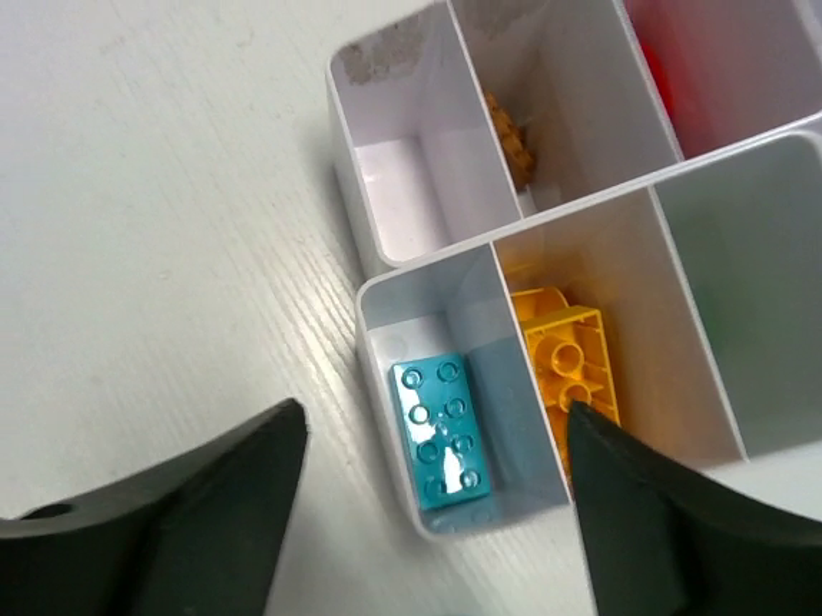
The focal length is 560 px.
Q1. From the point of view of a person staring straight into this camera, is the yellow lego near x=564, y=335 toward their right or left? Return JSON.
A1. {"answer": "left"}

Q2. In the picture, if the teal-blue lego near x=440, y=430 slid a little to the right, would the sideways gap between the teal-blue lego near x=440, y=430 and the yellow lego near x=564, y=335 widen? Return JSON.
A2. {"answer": "no"}

